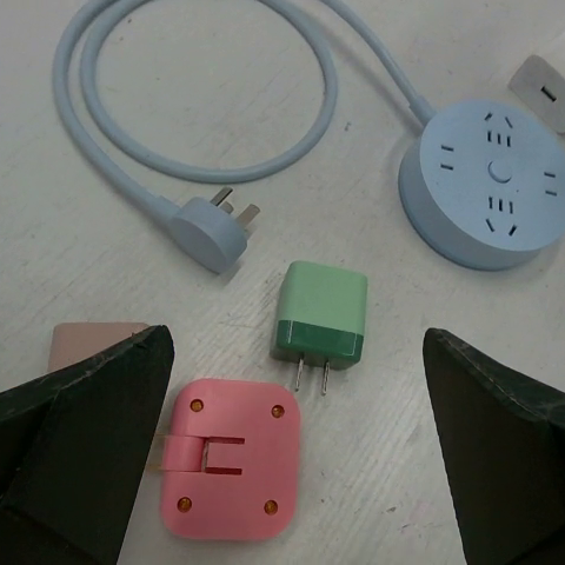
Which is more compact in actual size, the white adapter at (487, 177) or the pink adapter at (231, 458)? the pink adapter
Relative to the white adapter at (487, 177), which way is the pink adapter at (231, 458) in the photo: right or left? left
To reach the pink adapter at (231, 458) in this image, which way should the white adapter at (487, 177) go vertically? down
